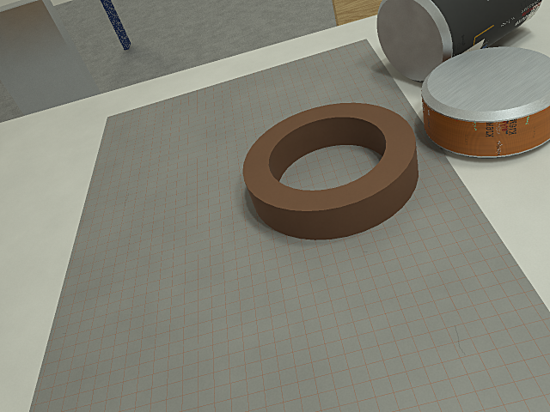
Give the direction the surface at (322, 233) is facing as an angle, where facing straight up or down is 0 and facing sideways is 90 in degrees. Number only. 90
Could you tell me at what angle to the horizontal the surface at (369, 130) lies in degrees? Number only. 90
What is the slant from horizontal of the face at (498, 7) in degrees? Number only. 78
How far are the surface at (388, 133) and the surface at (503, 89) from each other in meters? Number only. 0.07
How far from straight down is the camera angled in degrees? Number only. 50
